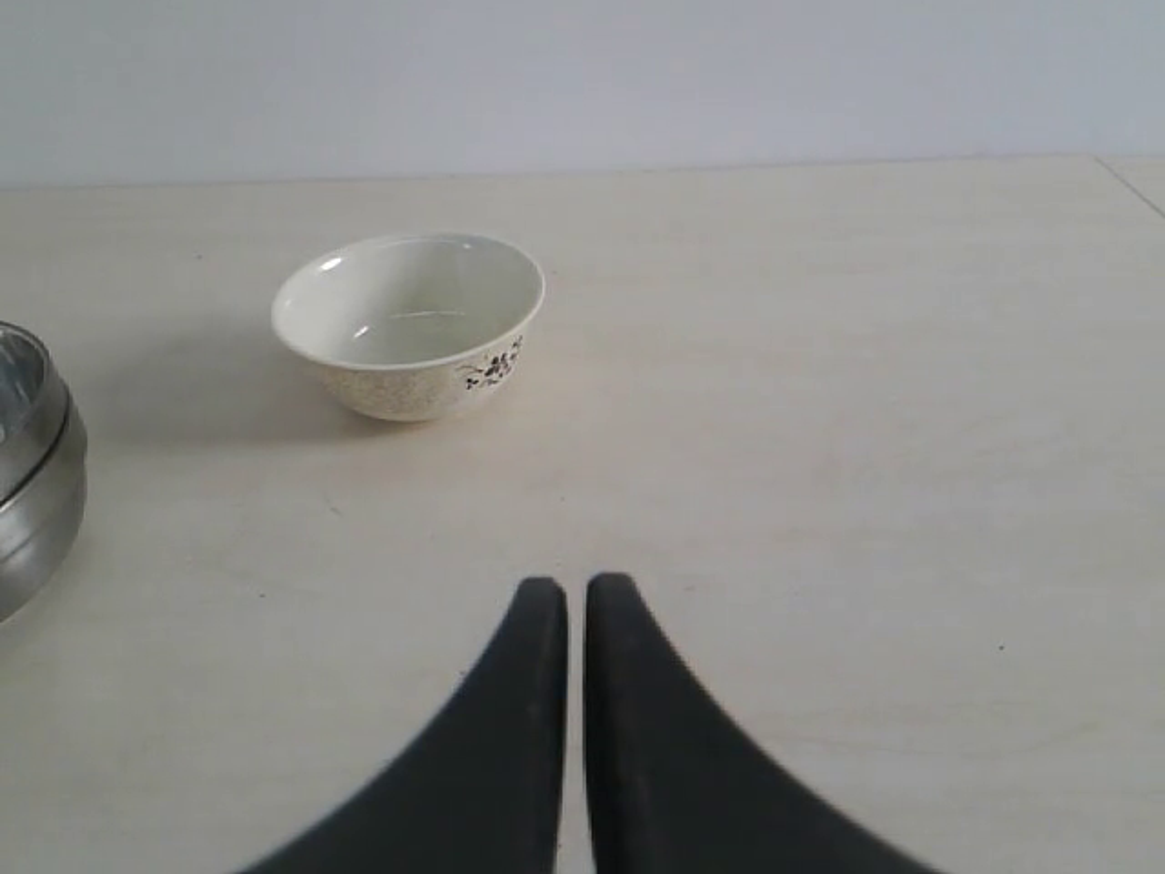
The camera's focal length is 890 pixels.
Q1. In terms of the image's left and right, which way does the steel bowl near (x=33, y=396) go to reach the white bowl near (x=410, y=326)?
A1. Right

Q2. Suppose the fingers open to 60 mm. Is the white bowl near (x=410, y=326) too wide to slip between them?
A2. Yes

